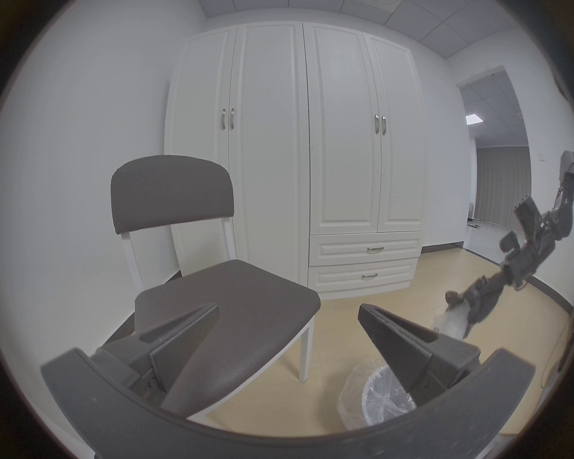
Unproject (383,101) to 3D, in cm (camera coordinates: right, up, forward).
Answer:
(54.3, 72.2, 61.4)

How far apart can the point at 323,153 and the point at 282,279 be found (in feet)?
2.038

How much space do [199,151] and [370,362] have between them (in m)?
1.271

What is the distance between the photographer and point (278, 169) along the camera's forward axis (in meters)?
0.719

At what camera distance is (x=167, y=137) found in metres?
0.643

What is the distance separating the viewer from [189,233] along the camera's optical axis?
2.567 feet

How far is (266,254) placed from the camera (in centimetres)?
83.2

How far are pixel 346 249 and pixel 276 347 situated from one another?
70.7 centimetres

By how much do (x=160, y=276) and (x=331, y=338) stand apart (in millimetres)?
1137

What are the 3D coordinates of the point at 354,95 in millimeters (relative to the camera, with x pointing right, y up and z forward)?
(361, 715, 613)

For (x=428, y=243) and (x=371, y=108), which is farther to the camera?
(x=428, y=243)

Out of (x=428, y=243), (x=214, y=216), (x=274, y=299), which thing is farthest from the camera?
(x=428, y=243)

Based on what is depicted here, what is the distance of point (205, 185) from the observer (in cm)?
45.2

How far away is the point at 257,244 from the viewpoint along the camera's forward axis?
0.816 metres

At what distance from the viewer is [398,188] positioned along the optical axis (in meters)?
0.749

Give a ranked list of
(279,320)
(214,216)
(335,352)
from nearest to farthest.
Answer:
(279,320), (214,216), (335,352)

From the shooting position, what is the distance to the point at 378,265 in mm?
864

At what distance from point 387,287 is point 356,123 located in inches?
40.91

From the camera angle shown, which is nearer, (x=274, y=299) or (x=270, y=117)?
(x=274, y=299)

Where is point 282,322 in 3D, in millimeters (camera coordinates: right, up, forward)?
(-6, -175, 266)

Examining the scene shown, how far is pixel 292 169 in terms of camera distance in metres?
0.720

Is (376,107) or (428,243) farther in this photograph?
(428,243)

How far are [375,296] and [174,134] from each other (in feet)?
5.157
